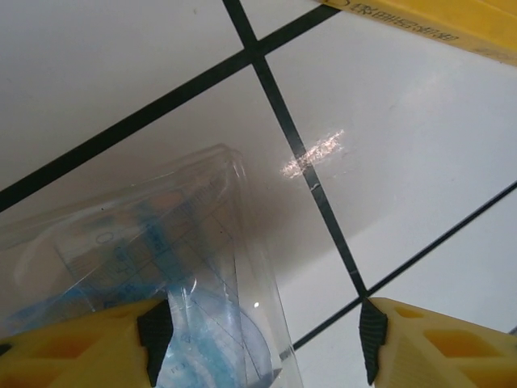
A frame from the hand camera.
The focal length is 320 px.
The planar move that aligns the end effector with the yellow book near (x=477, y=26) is 2.4 inches to the right and 3.0 inches up.
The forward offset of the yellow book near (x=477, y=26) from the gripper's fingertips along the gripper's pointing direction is 1.3 inches.
